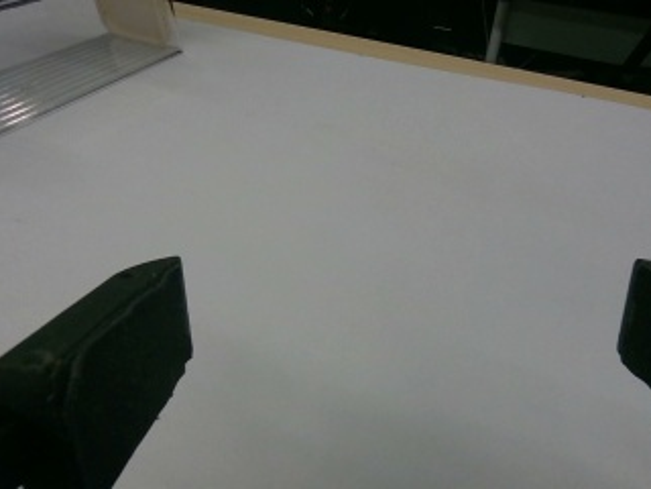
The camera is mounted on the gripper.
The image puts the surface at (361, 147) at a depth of 0.296 m.
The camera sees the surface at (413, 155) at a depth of 0.288 m.
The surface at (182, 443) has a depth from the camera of 0.161 m.
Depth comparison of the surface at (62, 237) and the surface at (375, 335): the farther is the surface at (62, 237).
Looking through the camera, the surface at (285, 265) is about 0.221 m away.
